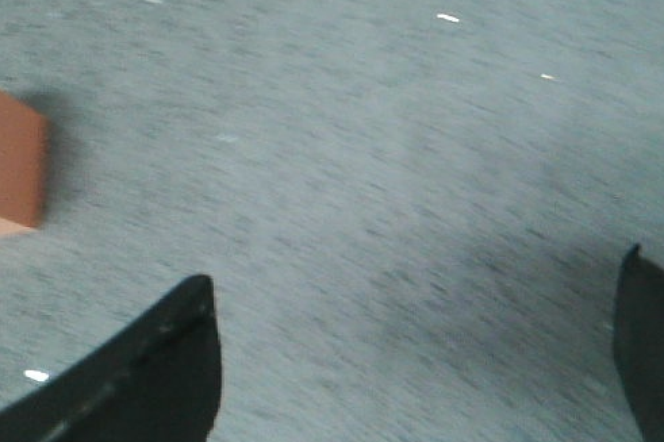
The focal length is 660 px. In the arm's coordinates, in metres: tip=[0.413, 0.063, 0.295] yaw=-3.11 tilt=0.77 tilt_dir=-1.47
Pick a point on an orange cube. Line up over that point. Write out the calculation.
Orange cube: at (6, 168)
Going straight down, the gripper lands at: (452, 380)
Error right in the image ≈ -0.197 m
Error up in the image ≈ 0.094 m
Image right, in the arm's axes = (cos(yaw), sin(yaw)) = (cos(-3.11), sin(-3.11)) = (-1.000, -0.032)
Image up, in the arm's axes = (-sin(yaw), cos(yaw)) = (0.032, -1.000)
Move = error right × image right + error up × image up = -0.197 × (-1.000, -0.032) + 0.094 × (0.032, -1.000) = (0.200, -0.088) m
Target = tip + move = (0.413, 0.063) + (0.200, -0.088) = (0.613, -0.025) m
Length of the move = √(0.200² + (-0.088)²) = 0.219 m
Lined up to begin with (within 0.02 m)? 0.219 ≥ 0.02, so no
